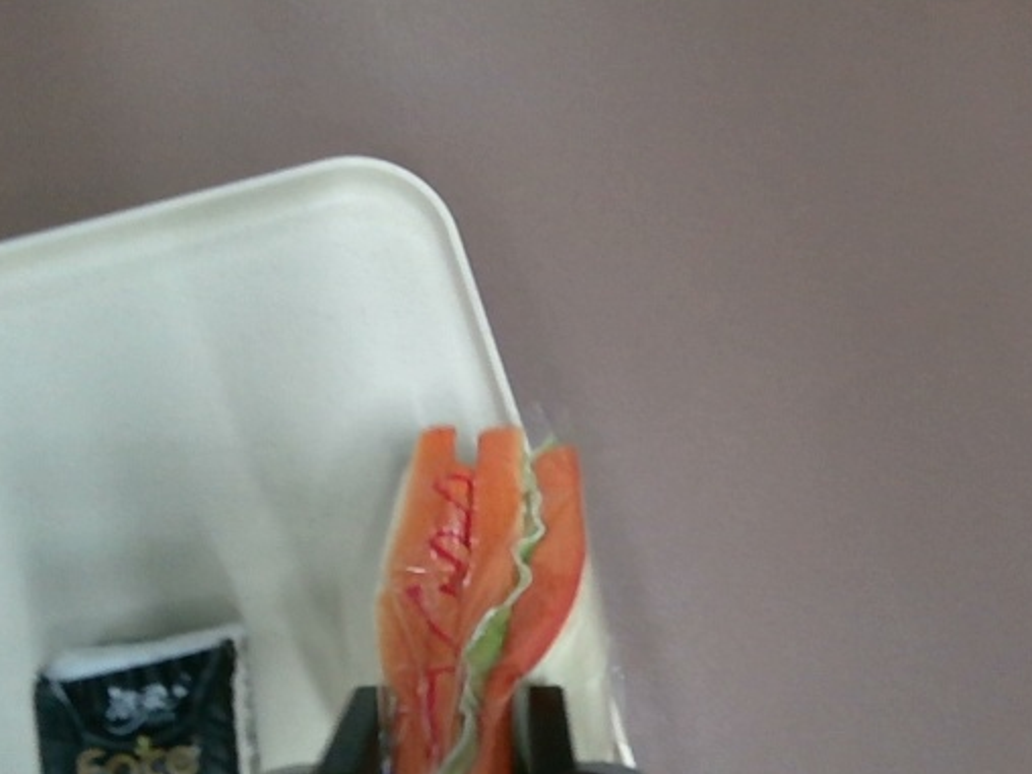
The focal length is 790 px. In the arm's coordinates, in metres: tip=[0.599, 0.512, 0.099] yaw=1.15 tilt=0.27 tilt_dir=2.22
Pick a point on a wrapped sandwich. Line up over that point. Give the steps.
Wrapped sandwich: pixel (474, 577)
Going straight down, the gripper lands at: (463, 722)
Offset right in the image ≈ 0.004 m
Offset up in the image ≈ 0.028 m
Image right, in the arm's axes = (cos(yaw), sin(yaw)) = (cos(1.15), sin(1.15)) = (0.408, 0.913)
Image up, in the arm's axes = (-sin(yaw), cos(yaw)) = (-0.913, 0.408)
Move = offset right × image right + offset up × image up = 0.004 × (0.408, 0.913) + 0.028 × (-0.913, 0.408) = (-0.024, 0.015) m
Goal = tip + move = (0.599, 0.512) + (-0.024, 0.015) = (0.575, 0.527) m
Length of the move = √((-0.024)² + 0.015²) = 0.028 m
Lined up already (within 0.02 m)? 0.028 ≥ 0.02, so no
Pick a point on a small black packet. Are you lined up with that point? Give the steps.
Small black packet: pixel (141, 746)
Going straight down, the gripper lands at: (463, 722)
Offset right in the image ≈ -0.085 m
Offset up in the image ≈ -0.020 m
Image right, in the arm's axes = (cos(yaw), sin(yaw)) = (cos(1.15), sin(1.15)) = (0.408, 0.913)
Image up, in the arm's axes = (-sin(yaw), cos(yaw)) = (-0.913, 0.408)
Move = offset right × image right + offset up × image up = -0.085 × (0.408, 0.913) + (-0.020) × (-0.913, 0.408) = (-0.016, -0.086) m
Goal = tip + move = (0.599, 0.512) + (-0.016, -0.086) = (0.583, 0.426) m
Length of the move = √((-0.016)² + (-0.086)²) = 0.087 m
Lined up (within 0.02 m)? 0.087 ≥ 0.02, so no
